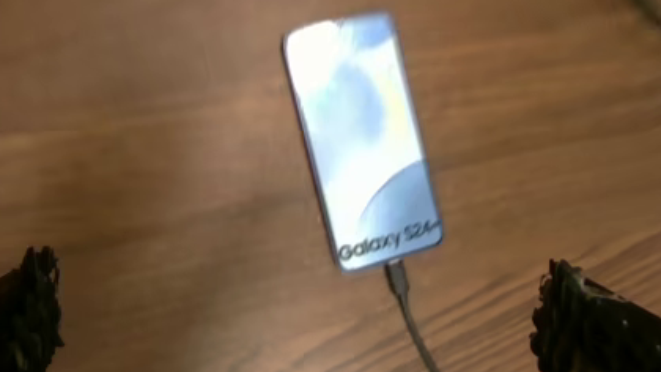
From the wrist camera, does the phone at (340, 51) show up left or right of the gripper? right
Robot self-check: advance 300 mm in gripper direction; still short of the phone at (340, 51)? nope
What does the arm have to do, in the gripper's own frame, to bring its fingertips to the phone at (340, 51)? right by 23 mm, then down by 37 mm, then forward by 240 mm
